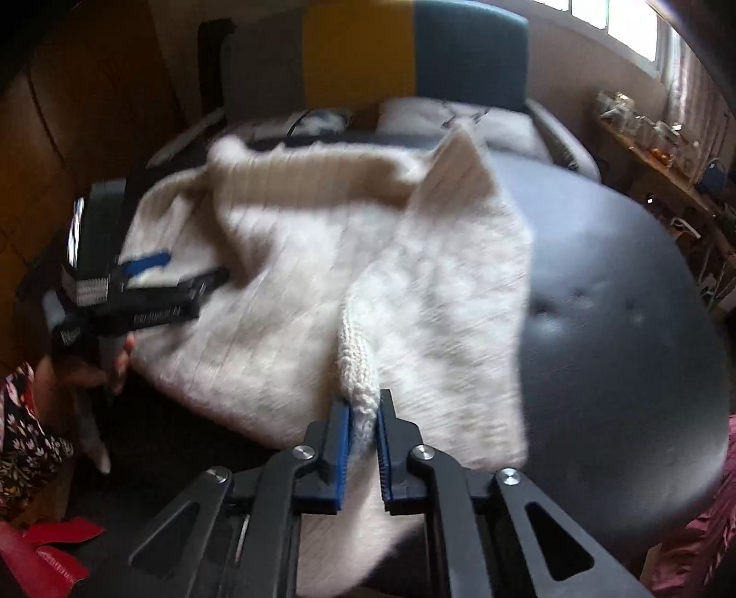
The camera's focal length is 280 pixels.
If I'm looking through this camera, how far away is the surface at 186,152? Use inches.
28 inches or so.
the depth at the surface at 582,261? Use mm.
245 millimeters, roughly.
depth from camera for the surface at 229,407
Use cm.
It's roughly 16 centimeters from the lens.
